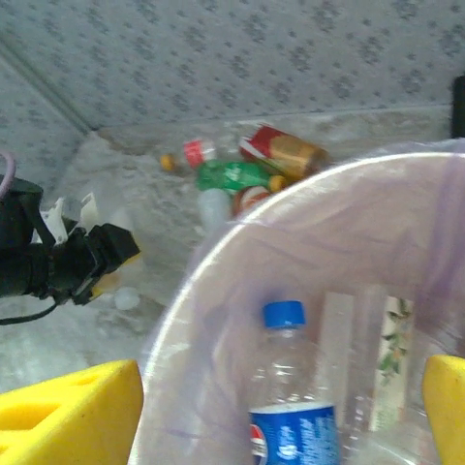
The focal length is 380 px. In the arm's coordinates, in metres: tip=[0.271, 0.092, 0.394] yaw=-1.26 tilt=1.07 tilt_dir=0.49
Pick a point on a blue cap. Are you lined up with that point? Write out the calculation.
Blue cap: at (284, 314)
Where the gripper would land if lowered straight down: (379, 443)
Error right in the picture: about -0.046 m
Error up in the picture: about 0.078 m
Picture right, in the arm's axes = (cos(yaw), sin(yaw)) = (cos(-1.26), sin(-1.26)) = (0.306, -0.952)
Picture up, in the arm's axes = (-sin(yaw), cos(yaw)) = (0.952, 0.306)
Move = error right * picture right + error up * picture up = -0.046 * (0.306, -0.952) + 0.078 * (0.952, 0.306) = (0.060, 0.068) m
New position = tip + move = (0.271, 0.092) + (0.060, 0.068) = (0.331, 0.160) m
Length of the move = sqrt(0.060^2 + 0.068^2) = 0.091 m
Lined up (within 0.02 m)? 0.091 >= 0.02, so no
